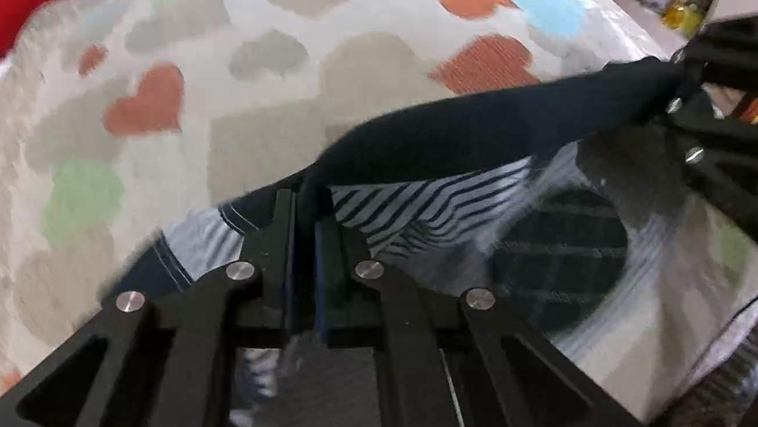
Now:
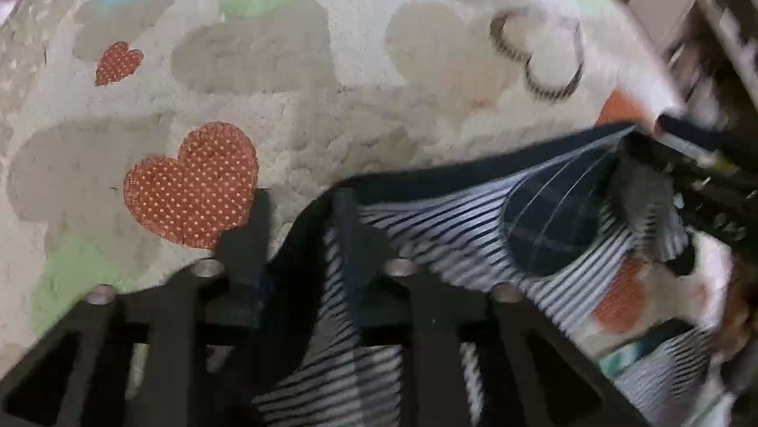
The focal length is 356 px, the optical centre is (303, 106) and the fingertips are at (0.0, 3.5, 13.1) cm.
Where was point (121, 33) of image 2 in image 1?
[91, 43]
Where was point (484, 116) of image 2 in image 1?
[339, 6]
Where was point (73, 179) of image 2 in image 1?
[70, 131]
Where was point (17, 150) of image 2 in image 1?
[29, 133]
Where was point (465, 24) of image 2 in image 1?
out of view
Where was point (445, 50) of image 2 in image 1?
out of view
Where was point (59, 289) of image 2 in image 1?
[63, 196]
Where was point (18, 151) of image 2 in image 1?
[30, 134]
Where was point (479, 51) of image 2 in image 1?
out of view
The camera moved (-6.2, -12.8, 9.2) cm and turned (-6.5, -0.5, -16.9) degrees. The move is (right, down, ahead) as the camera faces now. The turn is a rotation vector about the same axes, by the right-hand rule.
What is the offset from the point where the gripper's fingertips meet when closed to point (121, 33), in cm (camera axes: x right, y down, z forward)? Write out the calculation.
Same point in image 1: (91, 43)
Lens distortion: too large to triangulate
Estimated depth ≈ 27.6 cm
Right of the camera ≈ -15.8 cm
Down from the camera ≈ -6.3 cm
Offset = (right, down, depth) - fingertips = (-15.8, -6.3, 27.6) - (0.0, 3.5, 13.1) = (-15.8, -9.8, 14.5) cm
Between the fingers? no
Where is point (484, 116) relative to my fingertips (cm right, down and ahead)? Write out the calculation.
Same point in image 1: (339, 6)
Lens distortion: large, but it has little effect on this depth
With the camera's turn undone = (339, 6) rotated by (6.5, 0.5, 16.9) degrees = (378, -23)
Disparity in y = -23 - 116 = -139 px
Pixels from centre = -23 - 106 = -129 px
Depth = (focal length * move down - pixels from centre * move ahead) / disparity = (356 * (-12.8) - (-129) * 9.2) / (-139) = (-4556.8 - (-1186.8)) / (-139) = -3370 / (-139) = 24.2 cm
Right of the camera ≈ 13.5 cm
Down from the camera ≈ 0.7 cm
Offset = (right, down, depth) - fingertips = (13.5, 0.7, 24.2) - (0.0, 3.5, 13.1) = (13.5, -2.8, 11.1) cm
Between the fingers? no
